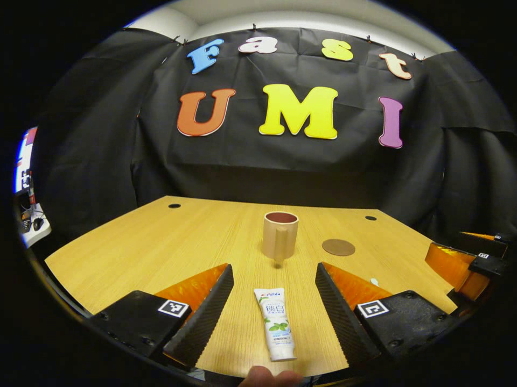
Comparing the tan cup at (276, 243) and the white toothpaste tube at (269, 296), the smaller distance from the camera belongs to the white toothpaste tube.
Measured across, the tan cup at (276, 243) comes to 2.6 inches.
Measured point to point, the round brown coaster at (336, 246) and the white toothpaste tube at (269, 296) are 9.6 inches apart.
